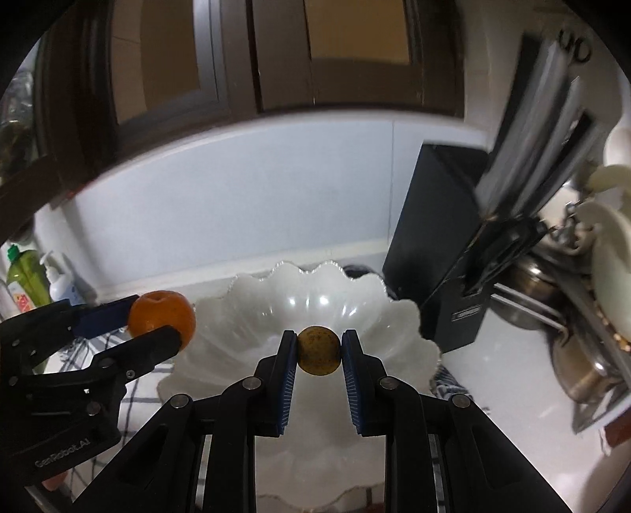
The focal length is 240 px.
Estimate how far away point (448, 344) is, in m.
0.262
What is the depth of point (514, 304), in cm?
23.4
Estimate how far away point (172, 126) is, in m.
0.322
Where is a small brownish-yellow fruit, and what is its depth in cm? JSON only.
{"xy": [318, 350], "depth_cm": 11.5}
